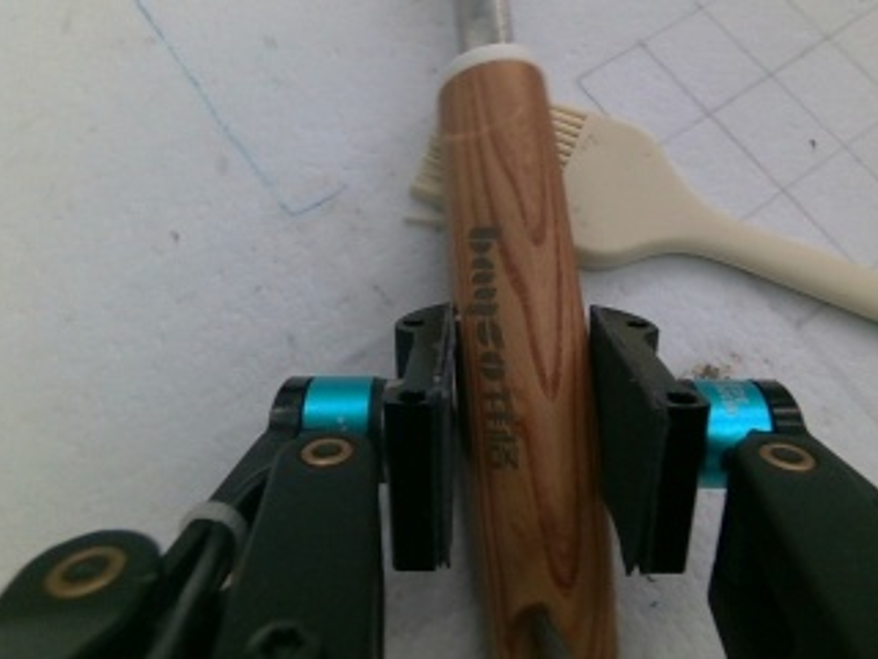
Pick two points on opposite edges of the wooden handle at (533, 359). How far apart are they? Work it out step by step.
Physical size ≈ 1.8 cm
Edges: (461, 368), (587, 354)
Size in pixels = sqrt((587 - 461)^2 + (368 - 354)^2) = 127 px
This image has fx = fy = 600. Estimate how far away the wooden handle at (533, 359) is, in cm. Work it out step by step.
Depth = focal length * physical size / size in pixels = 600 * 1.8 / 127 = 8.5 cm
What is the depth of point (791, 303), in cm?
11.8
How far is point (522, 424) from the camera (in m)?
0.081
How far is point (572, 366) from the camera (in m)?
0.084
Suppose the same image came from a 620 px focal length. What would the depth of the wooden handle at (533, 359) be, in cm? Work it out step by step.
Depth = focal length * physical size / size in pixels = 620 * 1.8 / 127 = 8.8 cm
